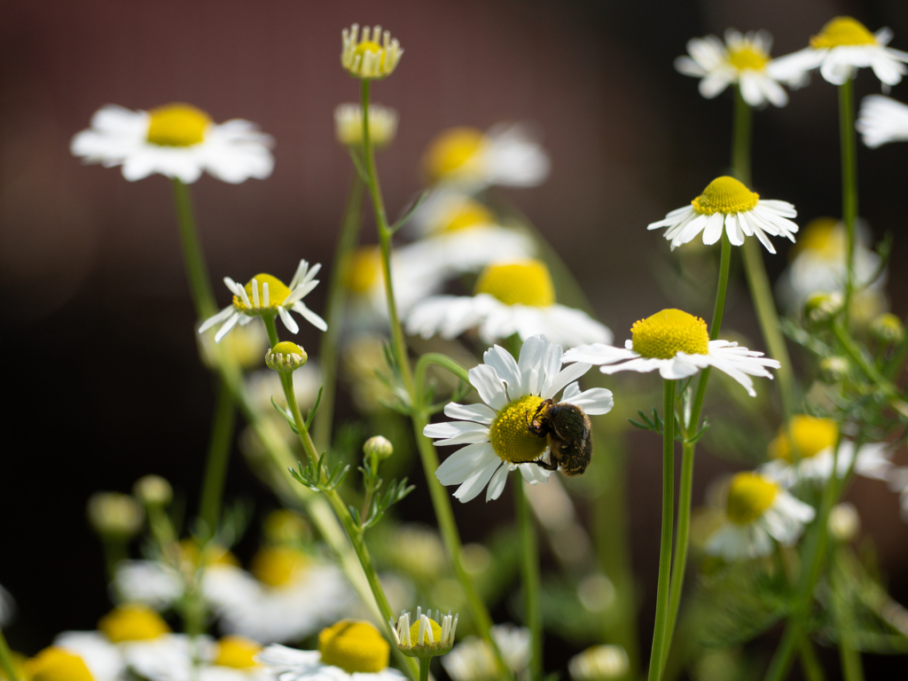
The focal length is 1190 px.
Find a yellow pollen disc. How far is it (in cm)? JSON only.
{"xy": [519, 284], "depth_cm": 14.4}
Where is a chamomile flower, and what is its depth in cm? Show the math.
Pixel: (675, 350)
Edge pixels: (567, 350), (778, 363)
Size in the image = sqrt((778 - 567)^2 + (363 - 350)^2) = 211 px
Real size: about 1.9 cm
Distance = focal length * real size / size in the image = 1190 * 1.9 / 211 = 10.7 cm
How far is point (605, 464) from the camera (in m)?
0.18
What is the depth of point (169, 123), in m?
0.15
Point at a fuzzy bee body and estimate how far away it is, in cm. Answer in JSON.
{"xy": [564, 437], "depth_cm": 10.6}
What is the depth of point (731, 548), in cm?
13.9
